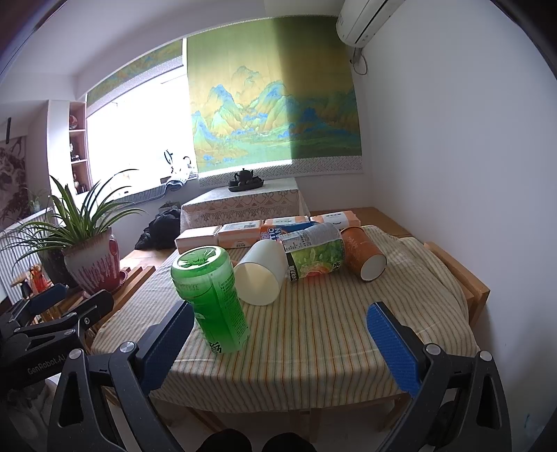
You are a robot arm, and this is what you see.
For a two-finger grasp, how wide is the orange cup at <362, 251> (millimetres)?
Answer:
58 millimetres
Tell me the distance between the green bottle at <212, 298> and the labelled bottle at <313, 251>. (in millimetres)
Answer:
180 millimetres
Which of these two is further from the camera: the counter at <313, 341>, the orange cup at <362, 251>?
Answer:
The orange cup
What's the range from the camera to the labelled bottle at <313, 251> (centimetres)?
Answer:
32.8 centimetres
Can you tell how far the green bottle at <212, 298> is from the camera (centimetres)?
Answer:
19.6 centimetres
